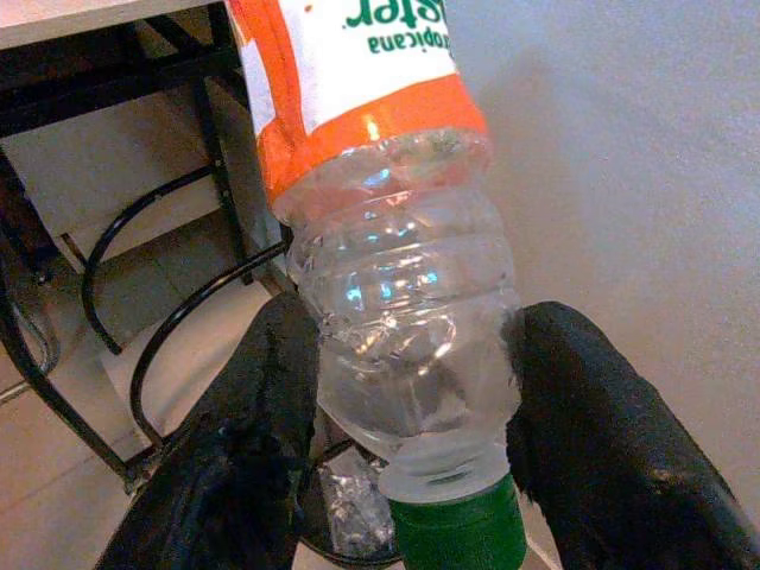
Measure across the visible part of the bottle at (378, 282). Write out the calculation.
Physical size ≈ 4.3 cm
Endpoints: (304, 298), (510, 256)
Size in pixels = √((510 - 304)² + (298 - 256)²) = 210 px
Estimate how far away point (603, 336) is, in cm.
8.1
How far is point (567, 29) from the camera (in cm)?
28.5
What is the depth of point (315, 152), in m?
0.086
